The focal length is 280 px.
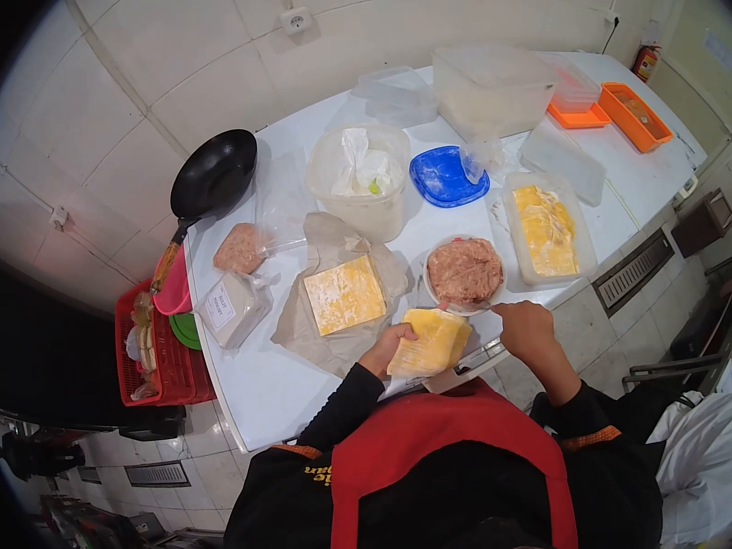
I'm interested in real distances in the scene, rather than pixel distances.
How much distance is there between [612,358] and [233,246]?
191.1 centimetres

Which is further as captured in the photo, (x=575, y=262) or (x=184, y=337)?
(x=184, y=337)

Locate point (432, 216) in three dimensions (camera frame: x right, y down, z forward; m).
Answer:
(0.138, -0.123, 0.577)

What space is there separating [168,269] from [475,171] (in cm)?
74.0

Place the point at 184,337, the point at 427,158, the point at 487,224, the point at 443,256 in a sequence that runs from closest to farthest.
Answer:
the point at 443,256, the point at 487,224, the point at 427,158, the point at 184,337

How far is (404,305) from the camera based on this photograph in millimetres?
527

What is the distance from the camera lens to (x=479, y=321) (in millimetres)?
491

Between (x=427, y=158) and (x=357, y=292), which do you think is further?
(x=427, y=158)

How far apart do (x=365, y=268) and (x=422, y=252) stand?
0.125 metres

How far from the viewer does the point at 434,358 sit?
434 mm

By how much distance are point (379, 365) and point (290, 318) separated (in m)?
0.183

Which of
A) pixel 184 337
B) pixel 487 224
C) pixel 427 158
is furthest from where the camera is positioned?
pixel 184 337

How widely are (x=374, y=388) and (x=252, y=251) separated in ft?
1.248

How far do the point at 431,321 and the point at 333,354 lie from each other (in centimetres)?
19.7

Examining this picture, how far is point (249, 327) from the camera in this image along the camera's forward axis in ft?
1.753

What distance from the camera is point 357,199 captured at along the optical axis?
398 millimetres

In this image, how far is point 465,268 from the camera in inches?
19.14

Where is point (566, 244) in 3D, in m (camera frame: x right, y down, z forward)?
(0.413, -0.064, 0.474)

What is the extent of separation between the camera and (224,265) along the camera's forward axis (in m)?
0.587

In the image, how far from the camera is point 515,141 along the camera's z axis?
24.09 inches

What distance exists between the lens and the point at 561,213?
1.672ft

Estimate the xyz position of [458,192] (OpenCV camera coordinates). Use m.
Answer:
(0.197, -0.177, 0.569)
